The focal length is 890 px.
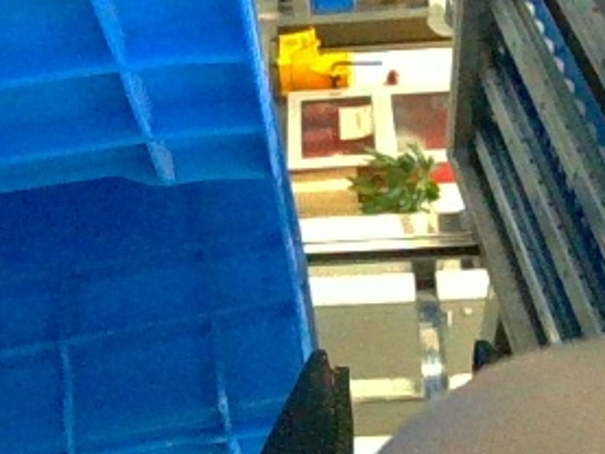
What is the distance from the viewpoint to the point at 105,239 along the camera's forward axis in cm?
31.1

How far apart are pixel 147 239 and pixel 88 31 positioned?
0.142 metres

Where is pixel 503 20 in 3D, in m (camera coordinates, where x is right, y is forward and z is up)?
(0.255, 1.114, 0.264)

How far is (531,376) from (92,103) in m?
0.134

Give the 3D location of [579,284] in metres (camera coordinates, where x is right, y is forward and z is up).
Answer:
(0.319, 1.025, -0.066)

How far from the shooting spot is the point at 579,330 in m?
0.981

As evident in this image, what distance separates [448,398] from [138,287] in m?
0.220

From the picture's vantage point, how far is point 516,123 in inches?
46.57

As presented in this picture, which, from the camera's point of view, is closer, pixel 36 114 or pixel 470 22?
pixel 36 114

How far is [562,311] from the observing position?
1.130 metres

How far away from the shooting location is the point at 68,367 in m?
0.286

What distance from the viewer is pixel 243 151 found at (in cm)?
21.8

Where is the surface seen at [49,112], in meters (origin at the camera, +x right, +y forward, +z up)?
(-0.056, 0.195, 0.025)

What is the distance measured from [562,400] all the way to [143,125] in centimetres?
13.1

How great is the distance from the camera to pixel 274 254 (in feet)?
0.994

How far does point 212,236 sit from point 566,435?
237 mm

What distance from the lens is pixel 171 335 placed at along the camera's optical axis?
0.289 metres

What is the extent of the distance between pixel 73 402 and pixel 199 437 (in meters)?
0.043

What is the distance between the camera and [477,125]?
1.360 meters
